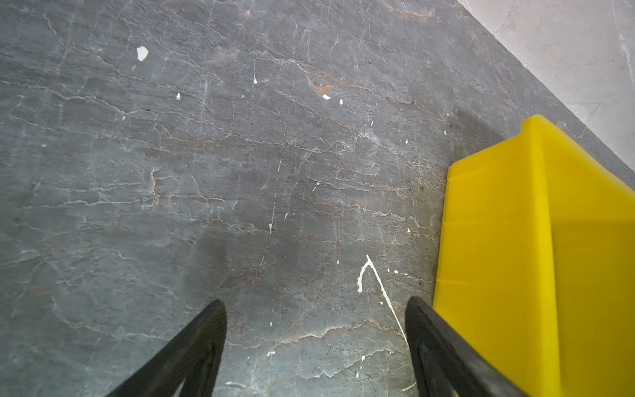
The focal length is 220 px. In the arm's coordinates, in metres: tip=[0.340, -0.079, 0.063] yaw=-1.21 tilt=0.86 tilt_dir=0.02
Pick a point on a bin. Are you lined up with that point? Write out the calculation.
Bin: pixel (534, 292)
Where the gripper would land, going straight down: (285, 304)
Error right in the picture ~ 0.117 m
Error up in the picture ~ 0.007 m
Picture right, in the arm's axes = (cos(yaw), sin(yaw)) = (cos(-1.21), sin(-1.21)) = (0.353, -0.936)
Picture up, in the arm's axes = (-sin(yaw), cos(yaw)) = (0.936, 0.353)
Move = error right * picture right + error up * picture up = 0.117 * (0.353, -0.936) + 0.007 * (0.936, 0.353) = (0.048, -0.107) m
New position = tip + move = (0.340, -0.079) + (0.048, -0.107) = (0.388, -0.186) m
Distance to move = sqrt(0.048**2 + (-0.107)**2) = 0.117 m
Lined up (within 0.02 m)? 0.117 >= 0.02, so no
